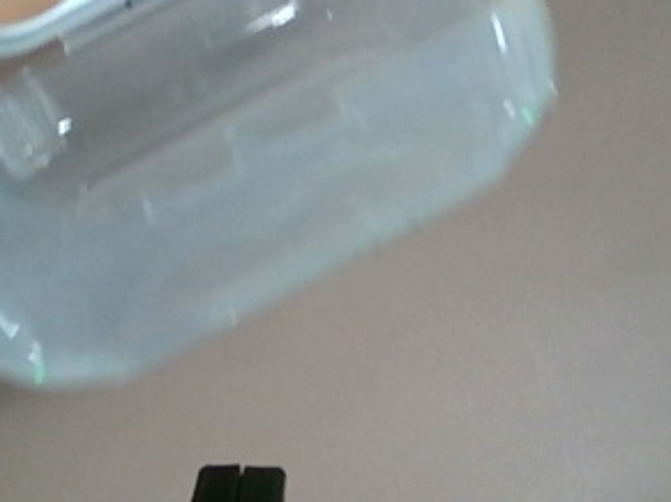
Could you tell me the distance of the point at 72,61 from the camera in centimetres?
22.2

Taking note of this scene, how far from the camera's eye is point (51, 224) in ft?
0.401

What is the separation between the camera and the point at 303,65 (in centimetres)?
22.6

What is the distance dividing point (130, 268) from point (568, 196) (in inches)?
8.62

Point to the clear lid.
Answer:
(247,160)

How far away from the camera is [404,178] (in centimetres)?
12.6

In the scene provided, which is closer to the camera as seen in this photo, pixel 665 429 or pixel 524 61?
pixel 524 61

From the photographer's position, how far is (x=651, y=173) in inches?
12.59

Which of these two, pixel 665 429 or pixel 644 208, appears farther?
pixel 665 429

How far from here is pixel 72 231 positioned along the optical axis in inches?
4.79

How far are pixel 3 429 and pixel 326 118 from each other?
0.209 meters

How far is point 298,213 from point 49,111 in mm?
115

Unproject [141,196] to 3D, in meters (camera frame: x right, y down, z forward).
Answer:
(-0.027, -0.007, 0.121)

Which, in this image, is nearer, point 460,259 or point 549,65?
point 549,65

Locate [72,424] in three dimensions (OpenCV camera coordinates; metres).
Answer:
(-0.086, 0.056, 0.292)

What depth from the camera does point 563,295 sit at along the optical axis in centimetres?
33.6

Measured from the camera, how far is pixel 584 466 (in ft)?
1.275

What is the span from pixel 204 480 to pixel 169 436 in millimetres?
155
